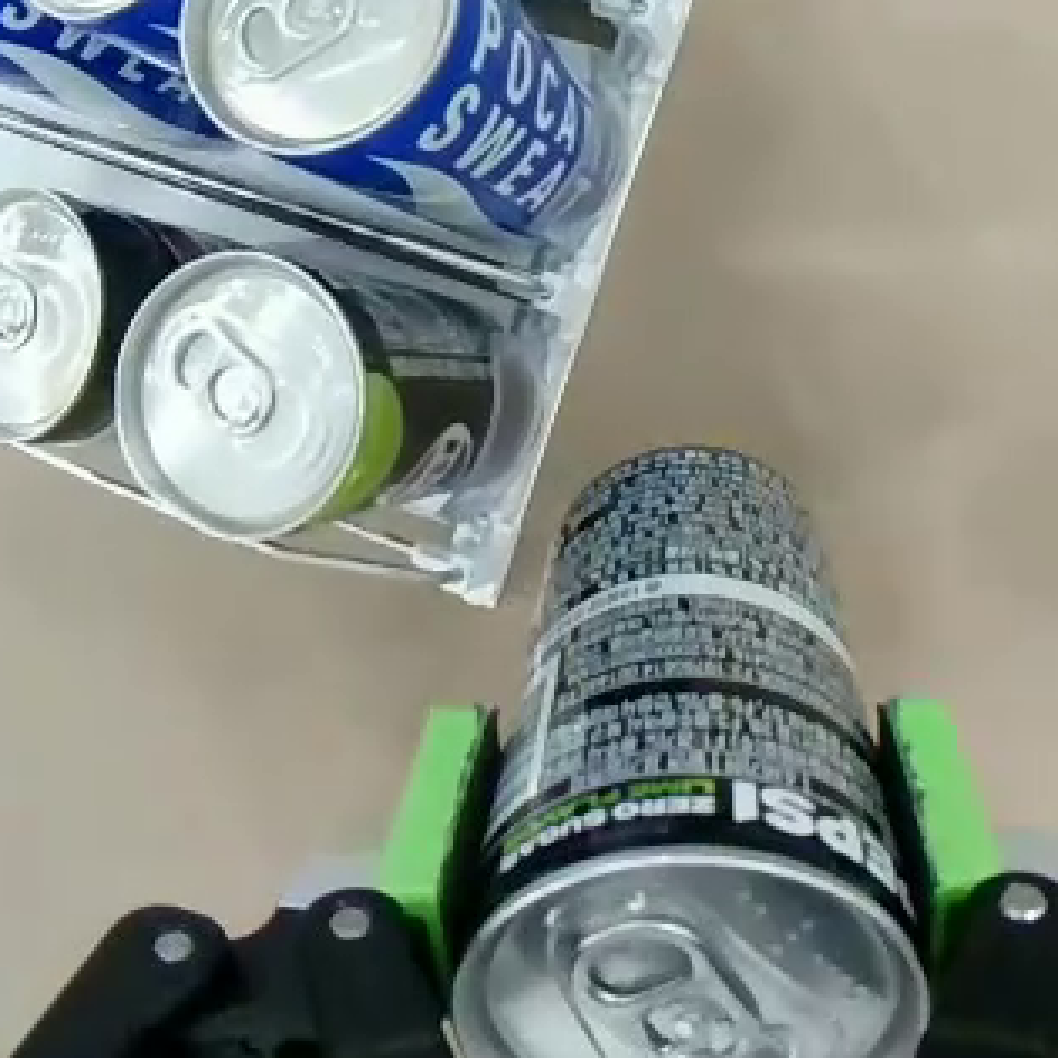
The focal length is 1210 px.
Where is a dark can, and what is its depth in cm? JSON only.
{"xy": [693, 962], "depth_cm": 10.8}
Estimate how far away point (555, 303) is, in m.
0.324
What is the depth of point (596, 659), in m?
0.138
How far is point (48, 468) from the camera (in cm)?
35.2
